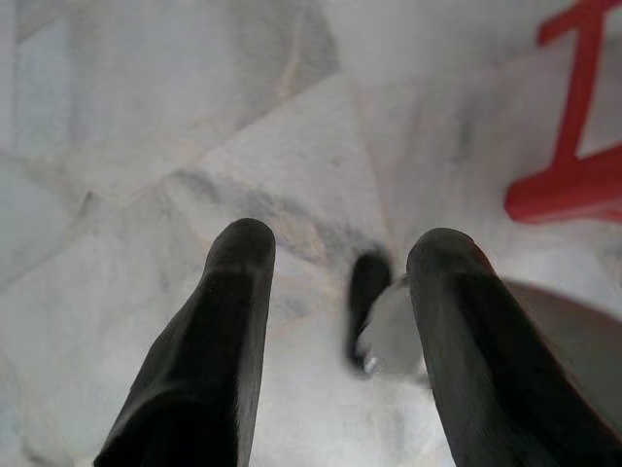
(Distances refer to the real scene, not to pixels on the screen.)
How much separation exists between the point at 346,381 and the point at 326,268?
193 mm

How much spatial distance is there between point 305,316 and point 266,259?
1.922 ft

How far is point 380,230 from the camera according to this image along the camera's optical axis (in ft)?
2.18

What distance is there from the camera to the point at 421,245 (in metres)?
0.10

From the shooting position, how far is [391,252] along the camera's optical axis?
66.5cm

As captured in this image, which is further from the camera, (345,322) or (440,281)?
(345,322)

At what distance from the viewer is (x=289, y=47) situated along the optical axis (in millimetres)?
670

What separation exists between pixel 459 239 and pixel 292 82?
2.087 feet

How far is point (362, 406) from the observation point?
2.192 feet

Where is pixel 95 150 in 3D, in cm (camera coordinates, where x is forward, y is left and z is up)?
(68.3, 37.3, 14.7)

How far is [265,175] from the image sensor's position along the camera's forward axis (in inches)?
26.45

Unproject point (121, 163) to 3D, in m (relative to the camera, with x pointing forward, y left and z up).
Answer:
(0.681, 0.327, 0.123)

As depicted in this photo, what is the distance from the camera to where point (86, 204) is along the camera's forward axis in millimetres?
684

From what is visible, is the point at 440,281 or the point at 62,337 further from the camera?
the point at 62,337

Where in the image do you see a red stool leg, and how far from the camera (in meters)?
(573, 126), 0.542 meters

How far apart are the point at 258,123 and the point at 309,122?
3.41 inches

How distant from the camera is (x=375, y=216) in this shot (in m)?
0.67
